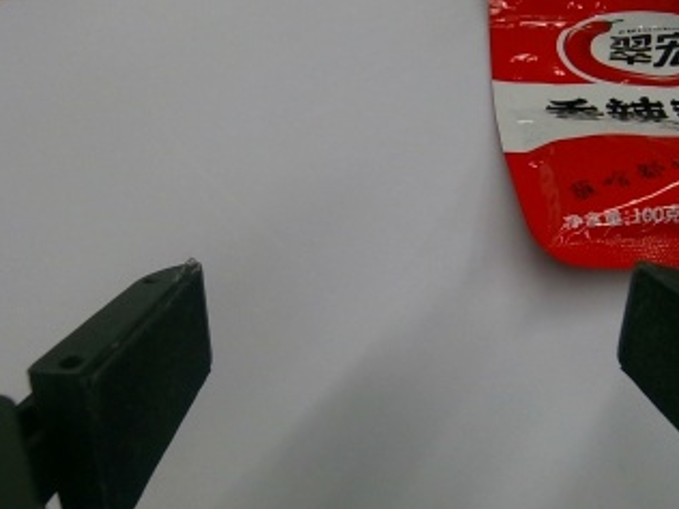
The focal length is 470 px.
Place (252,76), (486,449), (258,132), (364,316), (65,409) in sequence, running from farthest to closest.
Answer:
1. (252,76)
2. (258,132)
3. (364,316)
4. (486,449)
5. (65,409)

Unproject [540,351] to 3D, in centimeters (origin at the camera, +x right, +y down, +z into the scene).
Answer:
(6.5, 3.1, 14.7)

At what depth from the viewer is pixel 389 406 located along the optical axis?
14.2 cm

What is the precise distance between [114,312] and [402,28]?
0.24 metres

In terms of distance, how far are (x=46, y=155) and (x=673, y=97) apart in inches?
11.57

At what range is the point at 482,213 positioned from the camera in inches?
7.14

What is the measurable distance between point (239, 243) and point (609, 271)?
0.452 feet

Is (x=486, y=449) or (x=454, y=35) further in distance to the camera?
(x=454, y=35)

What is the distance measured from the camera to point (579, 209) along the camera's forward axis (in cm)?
15.3

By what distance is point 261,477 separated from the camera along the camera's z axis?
135 mm

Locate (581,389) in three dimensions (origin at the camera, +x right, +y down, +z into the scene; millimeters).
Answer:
(74, 42, 139)

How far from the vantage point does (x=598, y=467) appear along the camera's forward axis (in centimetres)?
12.6

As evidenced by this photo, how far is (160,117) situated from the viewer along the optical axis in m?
0.24

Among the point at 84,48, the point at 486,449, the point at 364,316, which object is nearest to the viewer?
the point at 486,449

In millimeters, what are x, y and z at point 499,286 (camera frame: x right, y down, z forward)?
(57, 11, 162)

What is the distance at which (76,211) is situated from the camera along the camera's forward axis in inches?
8.02

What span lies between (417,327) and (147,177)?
13.8cm

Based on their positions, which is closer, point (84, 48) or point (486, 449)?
point (486, 449)

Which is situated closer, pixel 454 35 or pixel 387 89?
pixel 387 89

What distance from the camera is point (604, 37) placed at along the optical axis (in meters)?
0.24

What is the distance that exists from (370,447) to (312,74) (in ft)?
0.62

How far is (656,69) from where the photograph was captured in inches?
8.54

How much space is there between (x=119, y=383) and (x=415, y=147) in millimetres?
167
